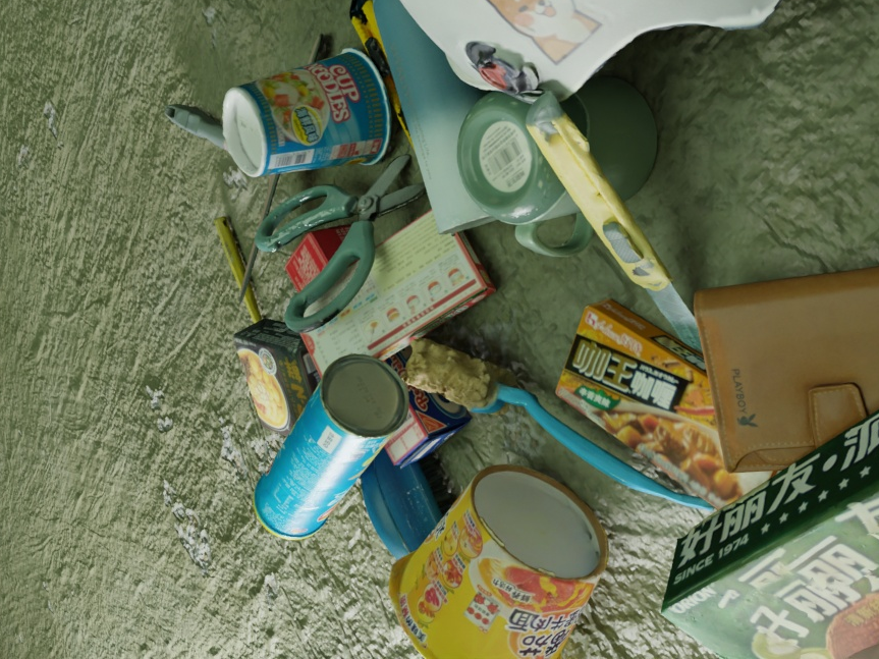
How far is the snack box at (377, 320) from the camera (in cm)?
79.2
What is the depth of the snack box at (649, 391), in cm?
59.9
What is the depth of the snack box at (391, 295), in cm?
73.3
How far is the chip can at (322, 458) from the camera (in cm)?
76.0
